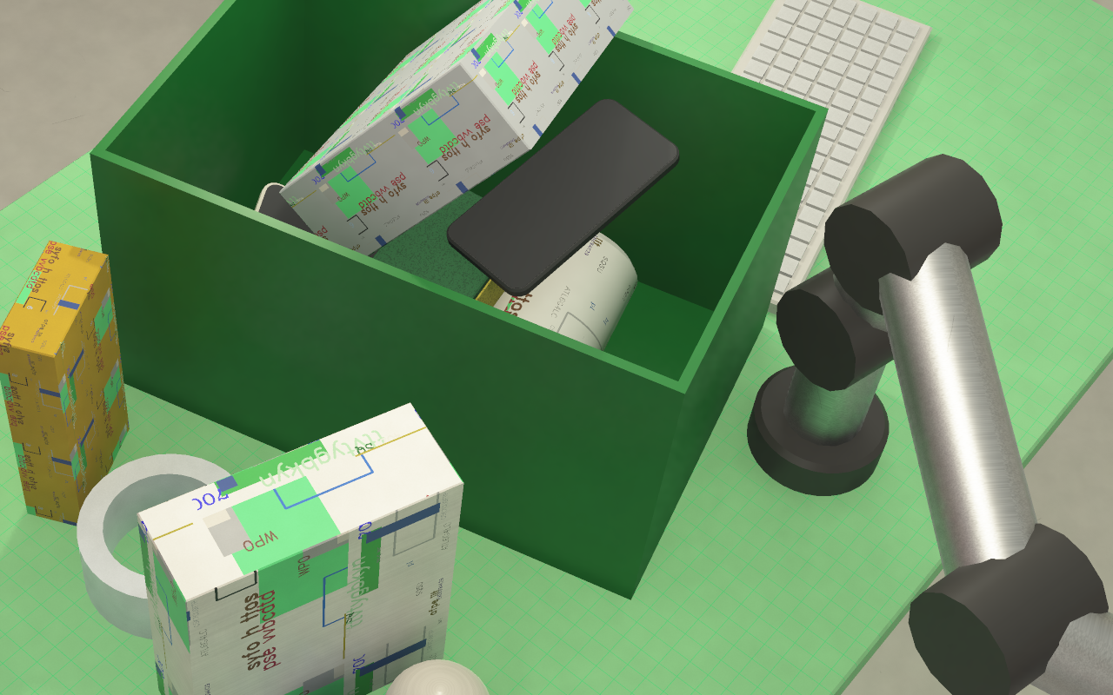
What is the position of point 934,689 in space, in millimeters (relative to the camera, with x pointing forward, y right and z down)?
(2119, 429, 389)

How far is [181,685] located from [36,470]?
7.48 inches

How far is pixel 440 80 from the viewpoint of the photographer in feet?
3.416

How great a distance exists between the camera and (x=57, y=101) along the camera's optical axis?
255.4 cm

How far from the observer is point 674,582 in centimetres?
121.6

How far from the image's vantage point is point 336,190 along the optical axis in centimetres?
110.6

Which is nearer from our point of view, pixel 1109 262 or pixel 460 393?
pixel 460 393

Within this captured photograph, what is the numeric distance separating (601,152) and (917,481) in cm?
32.5

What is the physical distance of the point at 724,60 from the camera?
1541mm

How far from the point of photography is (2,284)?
131.3 cm

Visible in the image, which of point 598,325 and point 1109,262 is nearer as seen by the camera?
point 598,325

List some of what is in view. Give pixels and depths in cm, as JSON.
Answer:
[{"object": "box", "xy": [63, 380], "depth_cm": 108.6}]

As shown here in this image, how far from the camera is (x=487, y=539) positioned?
1.222 meters

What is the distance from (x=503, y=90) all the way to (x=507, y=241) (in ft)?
0.449

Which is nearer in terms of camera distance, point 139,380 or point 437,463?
point 437,463

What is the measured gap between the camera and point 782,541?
124.5 centimetres

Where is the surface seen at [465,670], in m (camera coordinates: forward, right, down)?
(1.096, -0.053, 0.190)

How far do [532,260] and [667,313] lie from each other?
0.226 m
